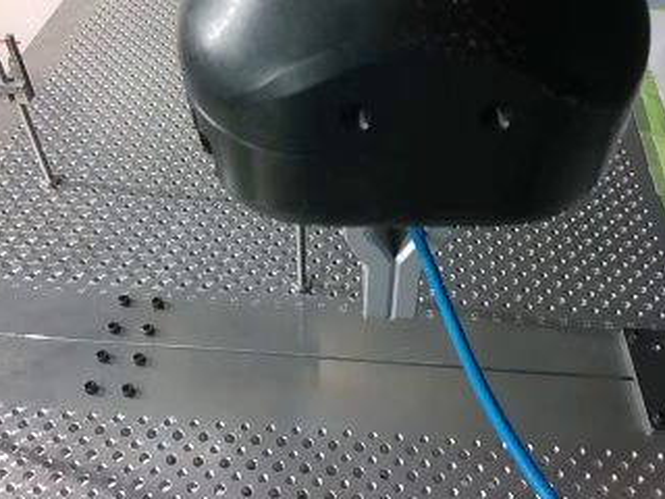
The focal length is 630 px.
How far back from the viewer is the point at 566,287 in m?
0.597

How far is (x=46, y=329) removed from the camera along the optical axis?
21.86 inches

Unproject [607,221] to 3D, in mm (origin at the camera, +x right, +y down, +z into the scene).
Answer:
(288, -29, 659)

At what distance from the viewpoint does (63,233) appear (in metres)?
0.636

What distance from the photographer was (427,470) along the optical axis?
0.470m

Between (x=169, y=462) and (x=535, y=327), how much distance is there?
0.331 m

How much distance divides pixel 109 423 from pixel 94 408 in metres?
0.019

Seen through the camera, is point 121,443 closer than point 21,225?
Yes

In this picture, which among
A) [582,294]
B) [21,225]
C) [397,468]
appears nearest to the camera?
[397,468]

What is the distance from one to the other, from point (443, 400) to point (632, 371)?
0.543 ft

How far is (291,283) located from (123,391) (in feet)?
0.579

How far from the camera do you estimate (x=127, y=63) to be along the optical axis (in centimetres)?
85.1

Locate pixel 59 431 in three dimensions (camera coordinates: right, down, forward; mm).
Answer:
(-211, 141, 488)

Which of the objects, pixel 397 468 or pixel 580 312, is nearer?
pixel 397 468

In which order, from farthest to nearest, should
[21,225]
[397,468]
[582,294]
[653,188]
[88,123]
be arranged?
[88,123], [653,188], [21,225], [582,294], [397,468]

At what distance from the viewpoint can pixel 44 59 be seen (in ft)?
2.811

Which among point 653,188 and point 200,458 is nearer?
point 200,458

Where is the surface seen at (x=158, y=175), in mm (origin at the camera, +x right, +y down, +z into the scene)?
(-190, -81, 698)

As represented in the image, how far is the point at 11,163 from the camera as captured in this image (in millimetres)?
707

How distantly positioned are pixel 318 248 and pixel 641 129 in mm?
436

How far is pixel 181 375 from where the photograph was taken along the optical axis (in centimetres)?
52.6

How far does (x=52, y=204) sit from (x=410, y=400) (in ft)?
1.378

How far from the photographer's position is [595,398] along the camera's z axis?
51.5cm
